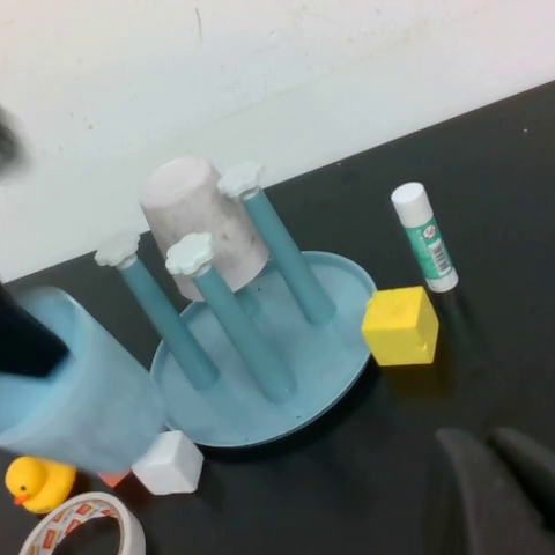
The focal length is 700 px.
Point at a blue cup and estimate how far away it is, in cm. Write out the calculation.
Pixel: (93, 416)
Endpoints: (27, 453), (112, 336)
Size in pixels = √((112 − 27)² + (453 − 336)²) = 145 px
True size ≈ 7.1 cm
Distance = focal length × true size / size in pixels = 700 × 7.1 / 145 = 34.3 cm
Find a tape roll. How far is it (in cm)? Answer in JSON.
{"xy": [84, 508], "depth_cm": 42.8}
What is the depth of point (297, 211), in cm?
57.0
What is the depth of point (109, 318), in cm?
59.4
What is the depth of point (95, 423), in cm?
34.0
